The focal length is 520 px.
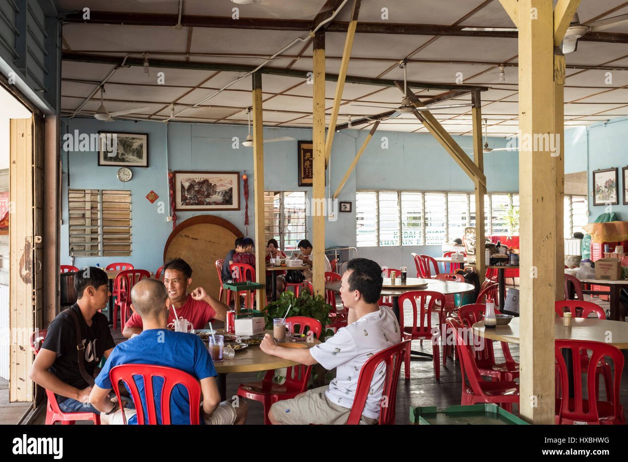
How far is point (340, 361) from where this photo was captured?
2.92 meters

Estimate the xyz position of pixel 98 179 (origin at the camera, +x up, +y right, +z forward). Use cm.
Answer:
(105, -436, 1043)

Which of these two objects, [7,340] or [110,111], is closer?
[7,340]

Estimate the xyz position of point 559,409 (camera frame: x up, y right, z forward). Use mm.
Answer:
(-1085, 1493, 3151)

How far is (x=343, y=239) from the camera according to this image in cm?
1255

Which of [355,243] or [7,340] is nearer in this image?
[7,340]

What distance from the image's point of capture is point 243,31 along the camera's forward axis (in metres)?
6.04

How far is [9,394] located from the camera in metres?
4.88

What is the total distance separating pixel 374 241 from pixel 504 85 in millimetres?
5450

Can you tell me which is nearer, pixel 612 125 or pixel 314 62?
pixel 314 62

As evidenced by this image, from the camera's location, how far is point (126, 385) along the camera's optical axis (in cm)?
258

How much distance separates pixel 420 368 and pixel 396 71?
4.45 m

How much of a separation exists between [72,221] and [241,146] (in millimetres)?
3805

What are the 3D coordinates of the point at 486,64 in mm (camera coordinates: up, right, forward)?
(2443, 2523, 7599)

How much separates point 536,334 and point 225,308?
8.51 ft

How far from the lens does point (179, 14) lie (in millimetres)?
5442

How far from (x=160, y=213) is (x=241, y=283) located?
4.81 m

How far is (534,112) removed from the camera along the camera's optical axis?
7.68ft

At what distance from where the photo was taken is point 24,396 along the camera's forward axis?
4.85m

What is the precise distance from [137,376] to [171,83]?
651cm

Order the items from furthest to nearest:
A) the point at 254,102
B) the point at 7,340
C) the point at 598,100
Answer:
the point at 598,100
the point at 254,102
the point at 7,340

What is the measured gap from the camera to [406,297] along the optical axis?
5678mm

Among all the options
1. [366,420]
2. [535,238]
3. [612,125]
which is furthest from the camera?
[612,125]
